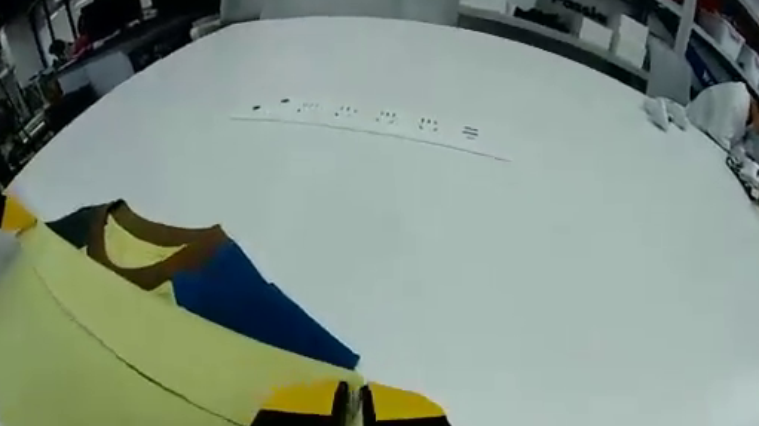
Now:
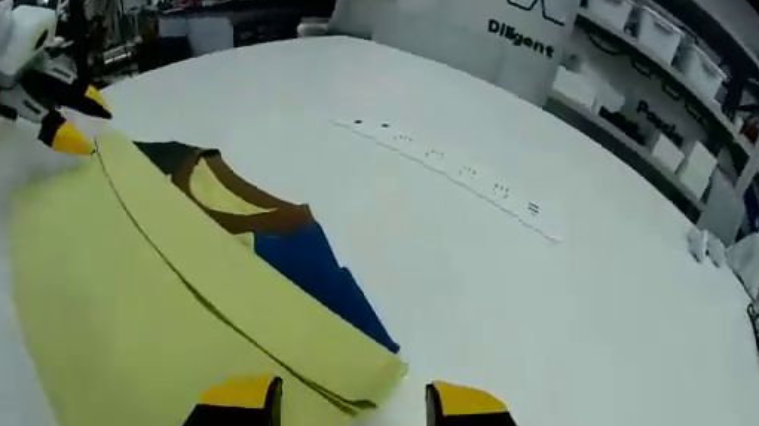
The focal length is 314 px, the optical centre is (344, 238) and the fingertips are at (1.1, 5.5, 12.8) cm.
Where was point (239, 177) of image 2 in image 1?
[147, 220]
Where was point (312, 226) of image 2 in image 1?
[228, 247]
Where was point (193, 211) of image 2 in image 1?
[111, 278]
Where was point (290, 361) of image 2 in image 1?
[231, 413]
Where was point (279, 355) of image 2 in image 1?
[220, 409]
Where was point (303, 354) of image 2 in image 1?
[243, 400]
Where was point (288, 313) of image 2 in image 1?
[225, 359]
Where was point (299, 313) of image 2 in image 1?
[230, 356]
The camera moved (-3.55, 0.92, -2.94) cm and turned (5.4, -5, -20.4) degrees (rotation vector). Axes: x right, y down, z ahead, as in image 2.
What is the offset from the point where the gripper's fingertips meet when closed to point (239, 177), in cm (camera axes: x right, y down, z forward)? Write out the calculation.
Same point in image 1: (147, 220)
Lens distortion: too large to triangulate
Depth ≈ 25.5 cm
Right of the camera ≈ -9.0 cm
Down from the camera ≈ -5.3 cm
From the fingertips = (right, down, depth) − fingertips = (-9.0, -5.3, 25.5) − (1.1, 5.5, 12.8) = (-10.1, -10.8, 12.7) cm
If I closed now, would that point be between the fingertips? no
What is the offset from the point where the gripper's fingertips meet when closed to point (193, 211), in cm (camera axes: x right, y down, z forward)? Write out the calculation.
Same point in image 1: (111, 278)
Lens distortion: too large to triangulate
Depth ≈ 21.7 cm
Right of the camera ≈ -11.4 cm
Down from the camera ≈ -2.1 cm
From the fingertips = (right, down, depth) − fingertips = (-11.4, -2.1, 21.7) − (1.1, 5.5, 12.8) = (-12.5, -7.6, 8.9) cm
If I closed now, would that point be between the fingertips? no
